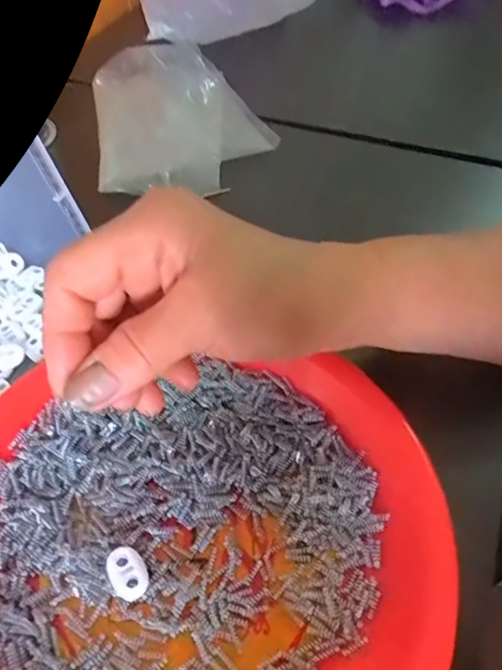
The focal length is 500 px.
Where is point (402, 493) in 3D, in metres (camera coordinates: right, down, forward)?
(0.070, 0.074, 0.231)

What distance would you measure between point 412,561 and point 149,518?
0.392ft

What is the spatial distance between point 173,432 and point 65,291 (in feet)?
0.347

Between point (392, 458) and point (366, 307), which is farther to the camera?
point (392, 458)

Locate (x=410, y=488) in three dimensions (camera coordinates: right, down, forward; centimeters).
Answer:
(7.3, 7.1, 23.1)

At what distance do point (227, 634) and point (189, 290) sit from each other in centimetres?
14.5

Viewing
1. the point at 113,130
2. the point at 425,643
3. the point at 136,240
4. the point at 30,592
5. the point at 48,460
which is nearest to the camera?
the point at 136,240

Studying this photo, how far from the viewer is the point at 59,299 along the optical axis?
0.183 m

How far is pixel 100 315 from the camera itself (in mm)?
208

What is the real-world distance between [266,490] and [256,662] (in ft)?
0.229

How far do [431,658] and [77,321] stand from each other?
187mm

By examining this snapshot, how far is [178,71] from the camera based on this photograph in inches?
19.38

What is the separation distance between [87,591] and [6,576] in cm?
3.7

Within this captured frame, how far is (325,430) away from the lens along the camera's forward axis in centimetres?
25.7

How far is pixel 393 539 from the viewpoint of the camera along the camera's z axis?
8.83 inches

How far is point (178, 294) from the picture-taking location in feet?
0.574

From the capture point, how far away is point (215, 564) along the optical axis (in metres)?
0.224

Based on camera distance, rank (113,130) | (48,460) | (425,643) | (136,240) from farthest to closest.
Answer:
1. (113,130)
2. (48,460)
3. (425,643)
4. (136,240)

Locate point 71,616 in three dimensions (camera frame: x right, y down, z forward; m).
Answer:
(-0.077, 0.121, 0.214)

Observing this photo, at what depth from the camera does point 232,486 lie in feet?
0.798

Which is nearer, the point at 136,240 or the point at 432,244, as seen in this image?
the point at 136,240

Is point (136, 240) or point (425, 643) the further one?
point (425, 643)

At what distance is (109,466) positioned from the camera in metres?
0.250
